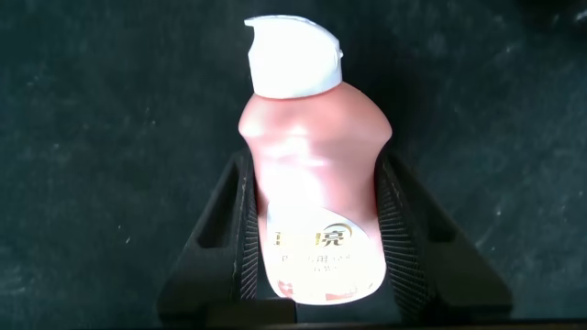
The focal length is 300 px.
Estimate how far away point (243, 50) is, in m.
0.102
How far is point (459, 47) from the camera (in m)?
0.108
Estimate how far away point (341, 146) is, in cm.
9.2
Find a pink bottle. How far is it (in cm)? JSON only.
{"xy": [315, 128], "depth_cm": 8.8}
